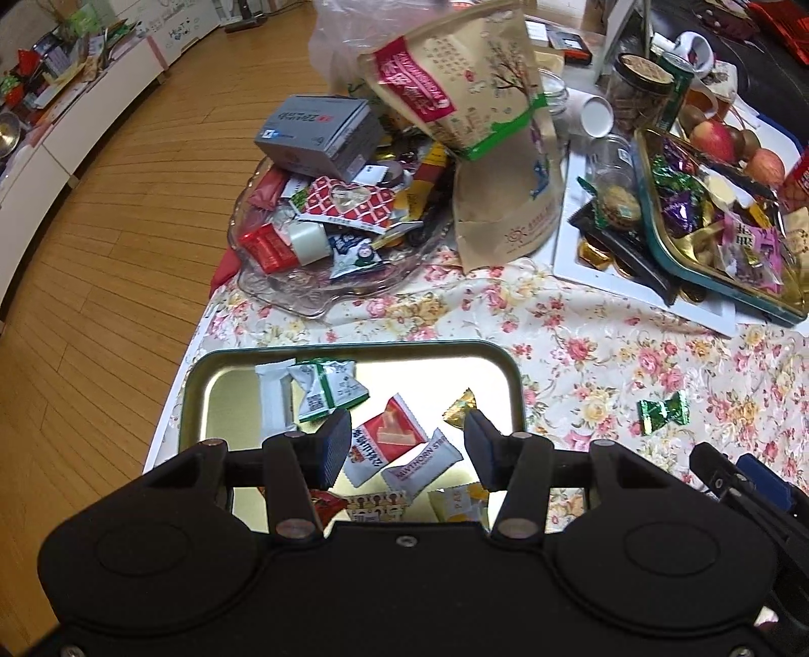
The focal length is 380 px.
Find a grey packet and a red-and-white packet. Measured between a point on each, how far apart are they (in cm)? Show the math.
Grey packet: at (422, 464), depth ≈ 28.9 cm
Red-and-white packet: at (389, 437), depth ≈ 29.9 cm
Difference in the image plane ≈ 3.4 cm
Depth difference = 29.9 − 28.9 = 1.0 cm
Distance = √(difference in the image plane² + depth difference²) = √(3.4² + 1.0²) = 3.5 cm
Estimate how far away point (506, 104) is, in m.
0.26
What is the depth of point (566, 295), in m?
0.31
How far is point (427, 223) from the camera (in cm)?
36.0
